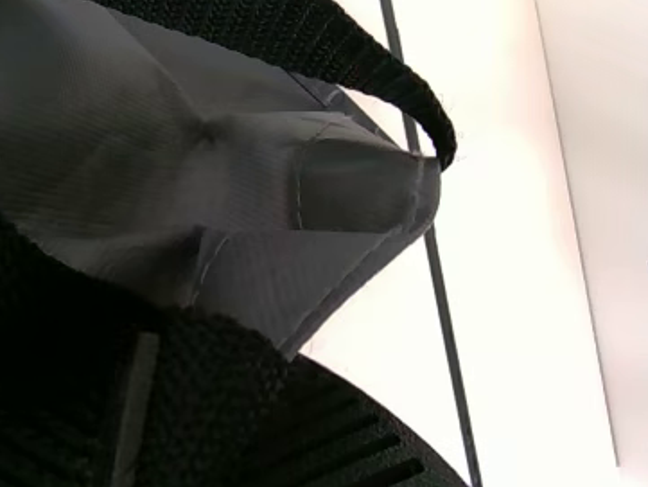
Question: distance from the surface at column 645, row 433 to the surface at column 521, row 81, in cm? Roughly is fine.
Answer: about 41 centimeters

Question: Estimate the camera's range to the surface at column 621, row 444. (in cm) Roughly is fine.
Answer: about 84 centimeters

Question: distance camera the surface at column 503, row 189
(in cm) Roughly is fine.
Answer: about 72 centimeters

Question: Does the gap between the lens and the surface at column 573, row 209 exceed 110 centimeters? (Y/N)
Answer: N

